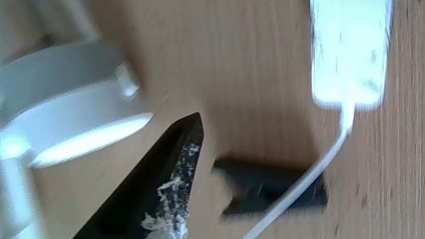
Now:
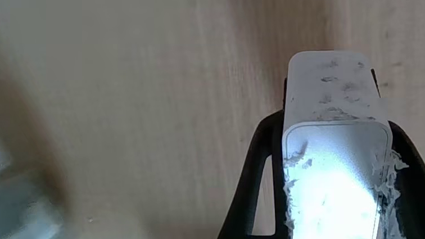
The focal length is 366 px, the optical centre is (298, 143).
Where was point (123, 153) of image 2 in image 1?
[194, 38]
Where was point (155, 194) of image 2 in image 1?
[218, 77]
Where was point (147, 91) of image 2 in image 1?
out of view
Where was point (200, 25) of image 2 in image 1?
out of view
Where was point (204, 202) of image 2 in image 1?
[260, 84]
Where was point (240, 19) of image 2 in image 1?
out of view
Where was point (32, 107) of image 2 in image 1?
out of view
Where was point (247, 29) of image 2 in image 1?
out of view
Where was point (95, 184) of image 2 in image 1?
[169, 67]
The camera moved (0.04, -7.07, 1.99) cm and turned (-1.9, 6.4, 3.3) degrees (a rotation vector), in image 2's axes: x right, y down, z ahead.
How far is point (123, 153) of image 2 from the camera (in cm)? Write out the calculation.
Match in image 1: (194, 38)
Lens distortion: small
Corrected for the turn = (194, 38) rotated by (1.9, -6.4, -3.3) degrees = (140, 28)
Shift in y = 28 - 153 = -125 px
Pixels from centre = 28 - 143 = -115 px
Depth = (focal length × move down - pixels from centre × move ahead) / shift = (366 × (-7.07) - (-115) × 1.99) / (-125) = (-2587.62 - (-228.85)) / (-125) = -2358.77 / (-125) = 18.9 cm
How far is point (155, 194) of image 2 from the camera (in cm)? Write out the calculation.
Match in image 1: (218, 77)
Lens distortion: small
Corrected for the turn = (218, 77) rotated by (1.9, -6.4, -3.3) degrees = (169, 68)
Shift in y = 68 - 194 = -126 px
Pixels from centre = 68 - 143 = -75 px
Depth = (focal length × move down - pixels from centre × move ahead) / shift = (366 × (-7.07) - (-75) × 1.99) / (-126) = (-2587.62 - (-149.25)) / (-126) = -2438.37 / (-126) = 19.4 cm
